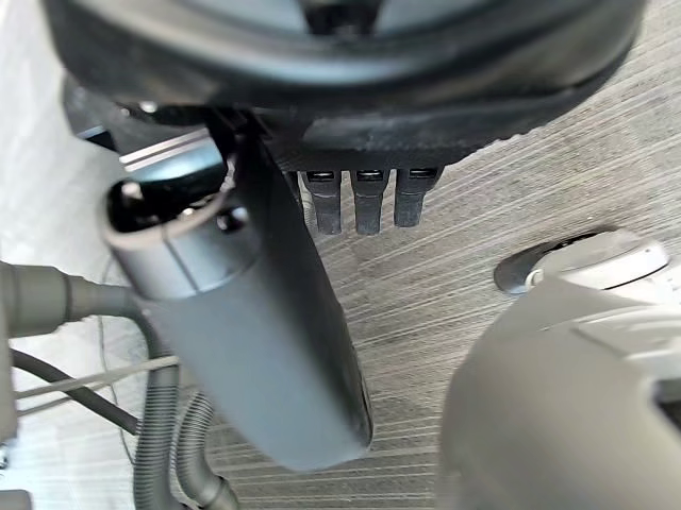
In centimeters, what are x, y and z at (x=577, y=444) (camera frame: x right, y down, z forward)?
(8.1, 6.5, 11.0)

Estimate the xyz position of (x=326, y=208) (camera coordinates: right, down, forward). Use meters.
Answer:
(-0.009, -0.025, 0.164)

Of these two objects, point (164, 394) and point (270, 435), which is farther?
point (164, 394)

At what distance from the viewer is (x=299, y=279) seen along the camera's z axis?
6.1 cm

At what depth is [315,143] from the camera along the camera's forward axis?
68mm

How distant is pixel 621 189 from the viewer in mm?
487

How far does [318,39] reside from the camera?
0.129 feet

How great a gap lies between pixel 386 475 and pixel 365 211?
27.18 inches

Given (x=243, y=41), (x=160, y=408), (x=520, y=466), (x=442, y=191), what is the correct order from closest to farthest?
(x=243, y=41), (x=520, y=466), (x=160, y=408), (x=442, y=191)

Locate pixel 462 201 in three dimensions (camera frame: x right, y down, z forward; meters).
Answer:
(0.219, -0.105, 0.596)

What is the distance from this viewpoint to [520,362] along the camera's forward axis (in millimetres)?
148

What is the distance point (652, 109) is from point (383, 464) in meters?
0.780

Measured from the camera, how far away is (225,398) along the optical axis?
0.062 meters

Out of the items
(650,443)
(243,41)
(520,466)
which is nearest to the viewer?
(243,41)

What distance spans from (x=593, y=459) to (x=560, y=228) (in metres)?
0.511

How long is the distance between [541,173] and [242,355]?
612 mm

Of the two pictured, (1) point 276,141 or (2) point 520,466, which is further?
(2) point 520,466

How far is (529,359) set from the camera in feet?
0.481

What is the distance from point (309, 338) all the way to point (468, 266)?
57.7 centimetres

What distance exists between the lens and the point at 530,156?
0.544 meters

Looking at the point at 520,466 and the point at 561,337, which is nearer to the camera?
the point at 520,466

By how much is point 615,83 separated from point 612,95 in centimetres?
1.9

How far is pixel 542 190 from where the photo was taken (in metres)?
0.535
